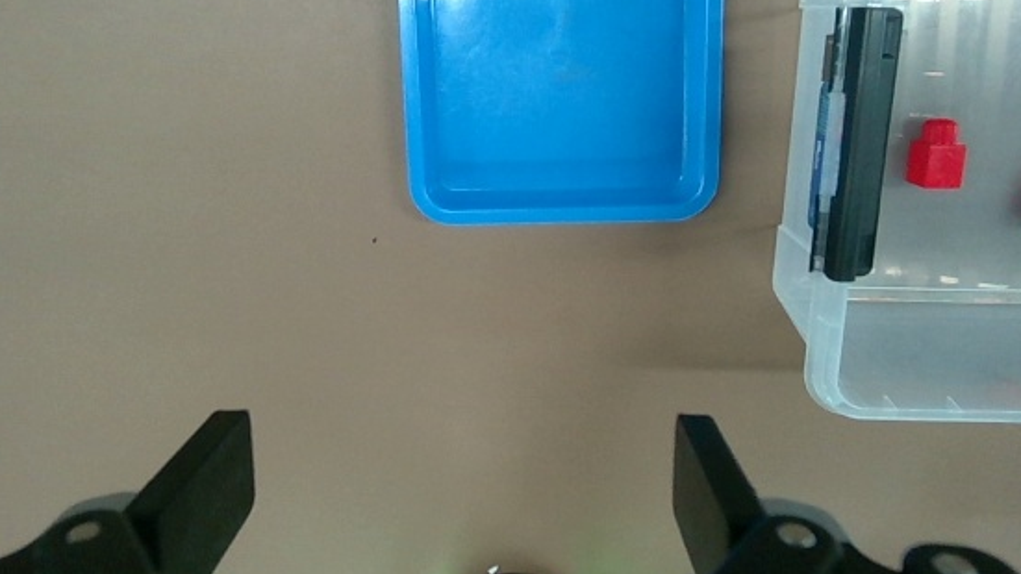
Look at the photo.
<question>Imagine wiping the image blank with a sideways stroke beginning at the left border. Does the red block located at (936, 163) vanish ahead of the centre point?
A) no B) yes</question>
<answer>A) no</answer>
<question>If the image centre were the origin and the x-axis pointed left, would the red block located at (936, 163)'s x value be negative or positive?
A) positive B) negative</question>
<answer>B) negative</answer>
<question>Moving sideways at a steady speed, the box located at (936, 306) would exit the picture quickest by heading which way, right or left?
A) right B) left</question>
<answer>A) right</answer>
